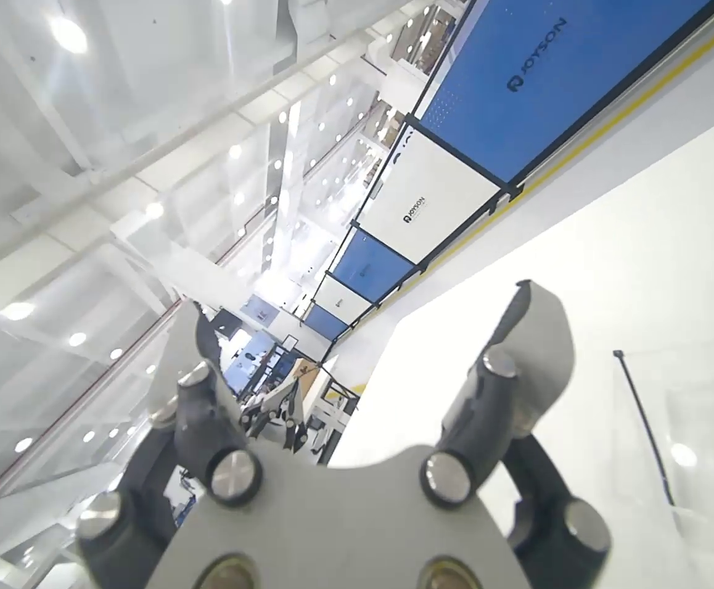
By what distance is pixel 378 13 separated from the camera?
4.182 meters

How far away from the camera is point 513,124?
1.686m

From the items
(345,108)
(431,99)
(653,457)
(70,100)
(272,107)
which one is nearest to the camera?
(653,457)

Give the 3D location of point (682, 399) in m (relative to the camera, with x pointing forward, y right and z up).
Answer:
(0.181, 0.220, -0.070)

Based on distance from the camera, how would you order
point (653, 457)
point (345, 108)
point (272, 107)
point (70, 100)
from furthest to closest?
point (345, 108)
point (272, 107)
point (70, 100)
point (653, 457)

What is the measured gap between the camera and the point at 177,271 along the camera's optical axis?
3959mm

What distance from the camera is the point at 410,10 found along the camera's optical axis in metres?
4.238

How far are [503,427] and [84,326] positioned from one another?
17.260 ft

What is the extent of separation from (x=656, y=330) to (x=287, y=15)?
194.22 inches

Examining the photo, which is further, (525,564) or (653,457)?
(653,457)

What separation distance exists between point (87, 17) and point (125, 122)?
2.752 ft

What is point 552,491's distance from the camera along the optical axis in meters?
0.072

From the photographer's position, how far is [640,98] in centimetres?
141.4

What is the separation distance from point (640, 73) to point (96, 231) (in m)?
4.191

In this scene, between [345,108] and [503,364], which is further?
[345,108]

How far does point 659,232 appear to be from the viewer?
25.5 centimetres

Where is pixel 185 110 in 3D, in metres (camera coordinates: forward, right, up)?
(3.100, -1.956, 2.121)

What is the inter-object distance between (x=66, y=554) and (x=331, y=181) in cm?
639.2

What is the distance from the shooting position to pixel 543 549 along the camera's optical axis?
64 mm

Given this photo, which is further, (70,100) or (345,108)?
(345,108)

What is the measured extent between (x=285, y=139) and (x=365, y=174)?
1573 mm

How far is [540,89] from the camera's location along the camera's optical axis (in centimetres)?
145.1

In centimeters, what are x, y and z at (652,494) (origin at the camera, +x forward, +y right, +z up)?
(17.1, 18.5, -12.4)
